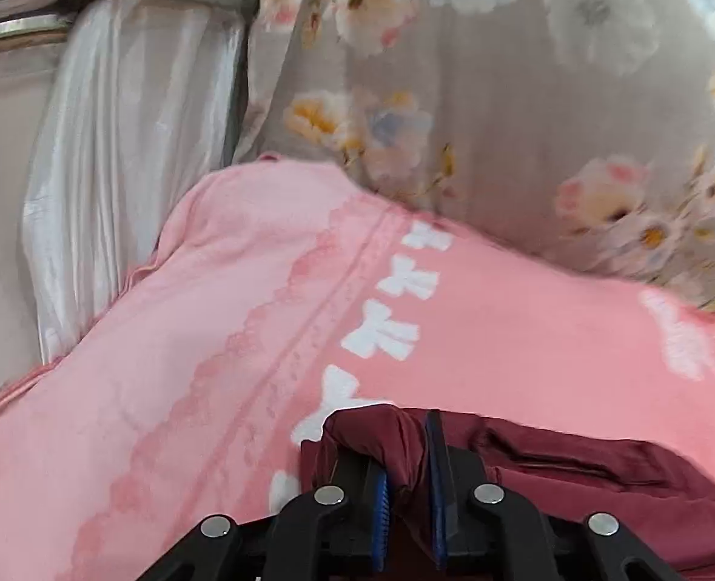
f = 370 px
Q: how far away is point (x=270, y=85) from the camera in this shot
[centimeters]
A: approximately 61.7 centimeters
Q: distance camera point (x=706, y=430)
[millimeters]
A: approximately 368 millimeters
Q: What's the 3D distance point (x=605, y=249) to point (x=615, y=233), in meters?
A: approximately 0.046 meters
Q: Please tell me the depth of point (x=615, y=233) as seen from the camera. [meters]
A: approximately 0.616 meters
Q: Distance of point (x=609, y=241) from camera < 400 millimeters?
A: no
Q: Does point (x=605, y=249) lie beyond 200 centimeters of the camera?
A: no
